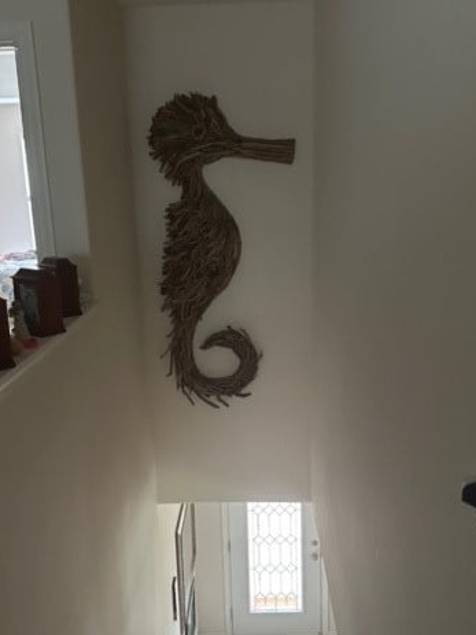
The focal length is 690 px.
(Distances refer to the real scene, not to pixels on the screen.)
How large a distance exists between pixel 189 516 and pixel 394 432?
12.2 feet

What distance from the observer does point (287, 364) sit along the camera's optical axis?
3.14 meters

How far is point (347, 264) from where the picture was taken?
201 centimetres

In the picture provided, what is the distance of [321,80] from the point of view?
260cm

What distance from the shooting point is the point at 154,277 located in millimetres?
3065

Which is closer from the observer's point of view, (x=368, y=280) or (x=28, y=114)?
(x=368, y=280)

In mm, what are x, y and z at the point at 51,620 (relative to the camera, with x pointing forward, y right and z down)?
(1695, -467, 758)

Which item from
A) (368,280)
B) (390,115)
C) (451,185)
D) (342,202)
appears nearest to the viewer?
(451,185)

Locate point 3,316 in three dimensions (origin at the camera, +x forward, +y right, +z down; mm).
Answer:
(1537, -517, -2)

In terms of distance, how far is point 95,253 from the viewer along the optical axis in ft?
7.54

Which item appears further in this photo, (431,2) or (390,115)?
(390,115)

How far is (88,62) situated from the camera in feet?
7.53

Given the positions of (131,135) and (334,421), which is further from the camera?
(131,135)

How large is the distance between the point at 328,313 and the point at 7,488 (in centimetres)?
138

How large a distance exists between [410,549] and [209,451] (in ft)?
6.67

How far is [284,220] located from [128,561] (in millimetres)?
1541

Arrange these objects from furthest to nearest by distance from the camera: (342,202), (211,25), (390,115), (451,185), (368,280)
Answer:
(211,25) > (342,202) > (368,280) > (390,115) > (451,185)

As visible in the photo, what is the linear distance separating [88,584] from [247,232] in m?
1.59

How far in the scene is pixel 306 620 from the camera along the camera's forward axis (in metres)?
5.51

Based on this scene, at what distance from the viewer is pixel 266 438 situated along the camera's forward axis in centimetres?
323

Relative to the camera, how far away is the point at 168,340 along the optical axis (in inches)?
123

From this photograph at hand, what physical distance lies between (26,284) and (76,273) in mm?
266

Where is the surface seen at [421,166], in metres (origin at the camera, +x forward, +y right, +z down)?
(1.17, 0.30, -0.25)
